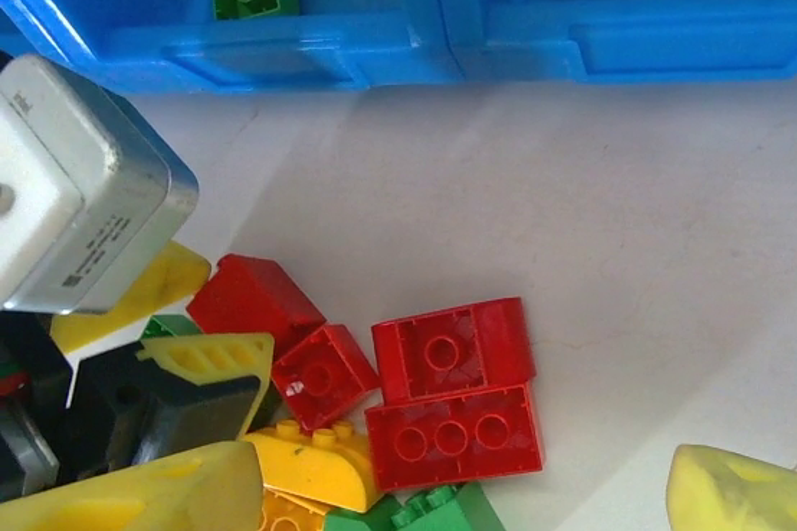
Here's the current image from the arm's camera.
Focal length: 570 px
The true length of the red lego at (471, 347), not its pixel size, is 5.9 centimetres.
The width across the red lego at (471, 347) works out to 3.1 centimetres.
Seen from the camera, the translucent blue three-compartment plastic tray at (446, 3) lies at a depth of 17.3 centimetres.
